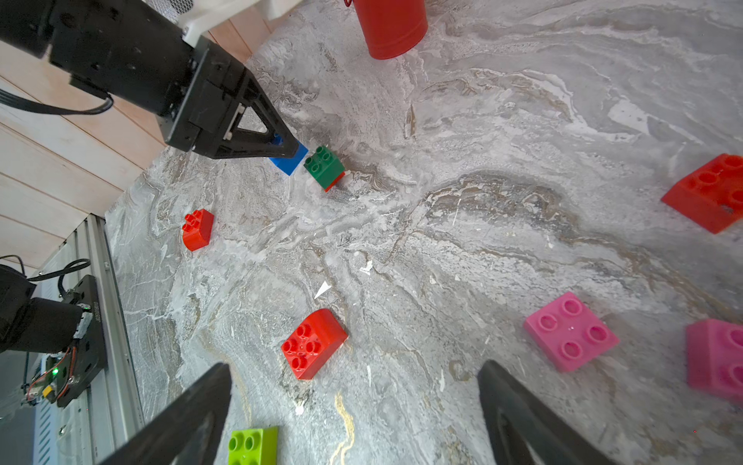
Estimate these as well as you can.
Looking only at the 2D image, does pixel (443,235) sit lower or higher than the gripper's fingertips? Higher
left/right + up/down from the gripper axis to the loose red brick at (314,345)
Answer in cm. 3.6 centimetres left; 8.5 centimetres down
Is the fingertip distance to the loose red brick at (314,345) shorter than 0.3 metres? Yep
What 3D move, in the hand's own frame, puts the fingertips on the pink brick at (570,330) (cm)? 12.7 centimetres right; 3.2 centimetres down; 5.2 centimetres forward
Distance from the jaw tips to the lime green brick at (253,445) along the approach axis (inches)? Approximately 1.8 inches
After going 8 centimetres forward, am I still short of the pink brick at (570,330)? Nope
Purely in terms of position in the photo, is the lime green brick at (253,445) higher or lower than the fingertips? Lower
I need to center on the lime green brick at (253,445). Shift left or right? Left
